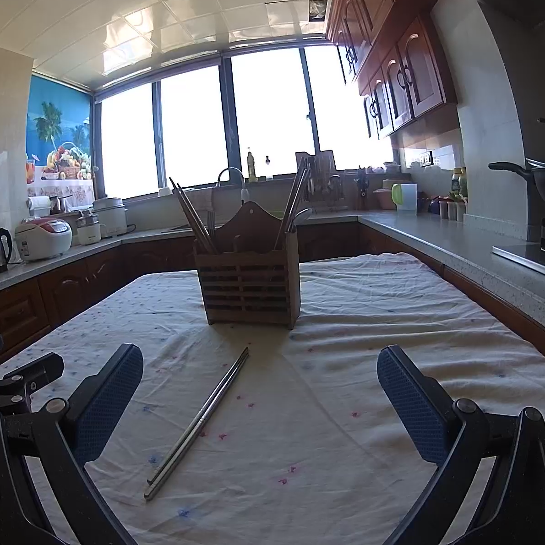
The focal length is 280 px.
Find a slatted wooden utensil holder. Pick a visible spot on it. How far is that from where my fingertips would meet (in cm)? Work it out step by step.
Where the fingertips would meet: pixel (260, 341), depth ≈ 12.9 cm
Slatted wooden utensil holder: pixel (251, 283), depth ≈ 40.3 cm
Ahead = object depth − fingertip depth = 40.3 − 12.9 = 27.4 cm
Right of the fingertips ≈ -1.1 cm
Down from the fingertips ≈ -0.9 cm
Distance = √(ahead² + right² + down²) = √(27.4² + (-1.1)² + (-0.9)²) = 27.4 cm
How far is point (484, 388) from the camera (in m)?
0.19
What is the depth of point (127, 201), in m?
2.25
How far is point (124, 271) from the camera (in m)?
1.66
